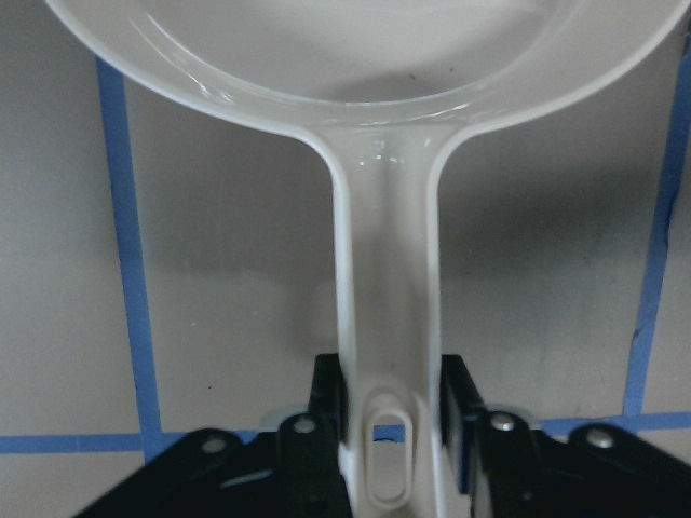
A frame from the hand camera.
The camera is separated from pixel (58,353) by 230 millimetres.
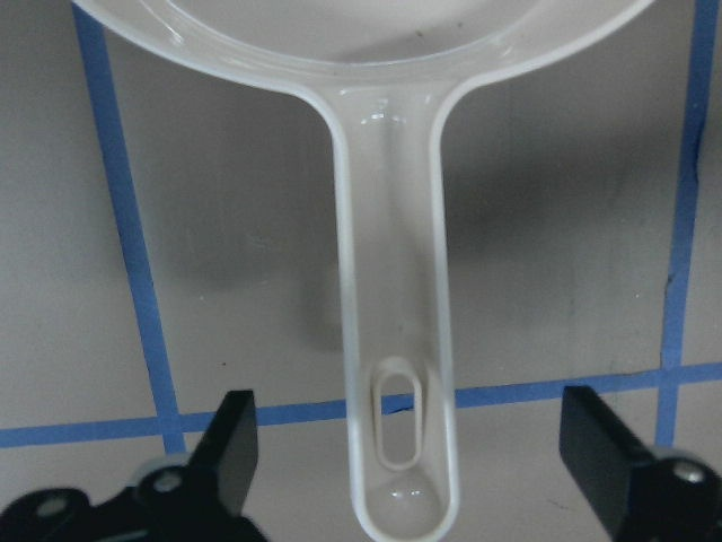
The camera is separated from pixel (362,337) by 153 millimetres.
